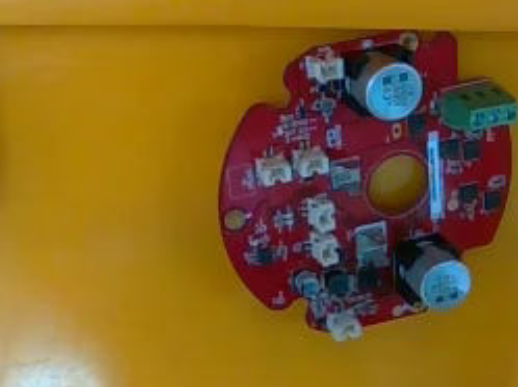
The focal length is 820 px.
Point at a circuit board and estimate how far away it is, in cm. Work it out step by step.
Position in the image: (275, 192)
Opposite edges: (232, 257), (454, 129)
Size in the image = sqrt((454 - 232)**2 + (257 - 129)**2) = 256 px
Real size ~ 7.4 cm
Distance = focal length * real size / size in the image = 820 * 7.4 / 256 = 23.7 cm
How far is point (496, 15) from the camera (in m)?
0.166
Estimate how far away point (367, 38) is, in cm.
22.3
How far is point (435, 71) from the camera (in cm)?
23.1
